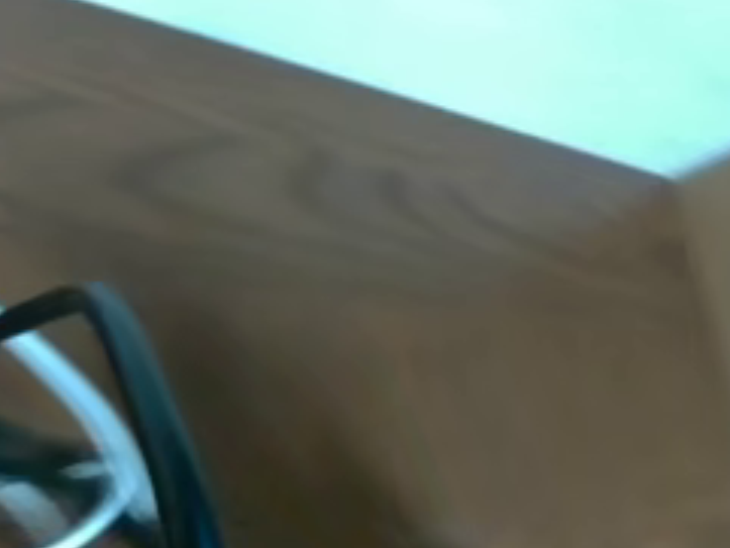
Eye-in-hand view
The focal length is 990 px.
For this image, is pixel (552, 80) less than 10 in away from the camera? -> nope
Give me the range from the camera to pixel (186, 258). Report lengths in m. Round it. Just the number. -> 0.51
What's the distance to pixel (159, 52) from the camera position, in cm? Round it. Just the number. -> 55
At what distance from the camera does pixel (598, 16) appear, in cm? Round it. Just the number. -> 69
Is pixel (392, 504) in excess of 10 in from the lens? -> yep
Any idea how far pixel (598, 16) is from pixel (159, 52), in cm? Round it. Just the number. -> 30
